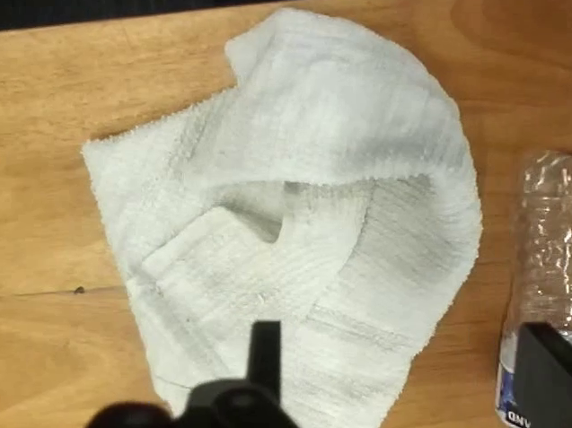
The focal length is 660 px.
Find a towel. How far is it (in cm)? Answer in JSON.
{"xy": [341, 113], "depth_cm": 30.7}
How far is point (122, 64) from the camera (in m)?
0.35
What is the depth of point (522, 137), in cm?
35.9
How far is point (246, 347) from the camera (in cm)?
36.4
